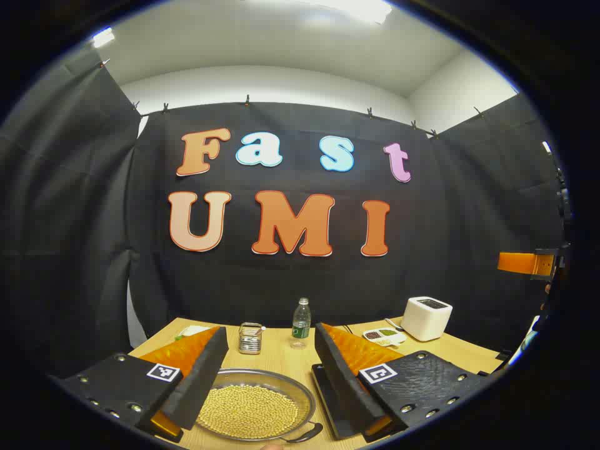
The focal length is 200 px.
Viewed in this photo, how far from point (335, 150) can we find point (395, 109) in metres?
0.778

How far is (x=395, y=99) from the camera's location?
1.129 m

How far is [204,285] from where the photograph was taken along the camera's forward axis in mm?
822

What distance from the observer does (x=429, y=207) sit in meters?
0.971

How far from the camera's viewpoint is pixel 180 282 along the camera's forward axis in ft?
2.625

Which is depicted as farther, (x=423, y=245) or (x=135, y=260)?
(x=423, y=245)

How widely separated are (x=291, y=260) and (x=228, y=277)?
30.4 centimetres

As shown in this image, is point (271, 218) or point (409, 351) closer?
point (409, 351)

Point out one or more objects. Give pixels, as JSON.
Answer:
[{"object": "shallow round metal pot", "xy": [252, 405]}]

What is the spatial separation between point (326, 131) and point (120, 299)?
4.645 feet

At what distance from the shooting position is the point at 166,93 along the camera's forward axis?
3.157 ft

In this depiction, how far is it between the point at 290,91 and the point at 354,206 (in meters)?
1.038

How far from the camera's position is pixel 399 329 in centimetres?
64.9

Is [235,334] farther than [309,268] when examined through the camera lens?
No

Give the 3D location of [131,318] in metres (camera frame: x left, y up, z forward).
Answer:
(0.792, -0.526, 0.605)

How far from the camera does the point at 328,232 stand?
3.041 ft

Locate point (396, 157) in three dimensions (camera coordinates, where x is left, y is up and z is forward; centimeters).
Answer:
(-56.3, 42.6, 98.8)

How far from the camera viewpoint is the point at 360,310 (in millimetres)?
913
